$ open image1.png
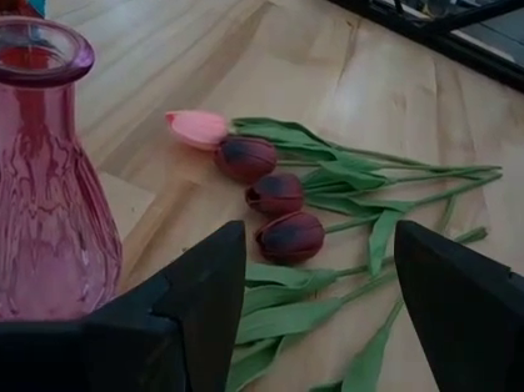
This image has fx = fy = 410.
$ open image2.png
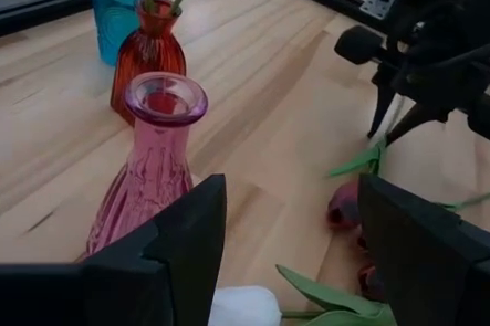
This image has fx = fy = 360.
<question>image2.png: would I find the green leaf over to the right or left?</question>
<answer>right</answer>
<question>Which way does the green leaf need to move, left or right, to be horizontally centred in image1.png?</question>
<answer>left</answer>
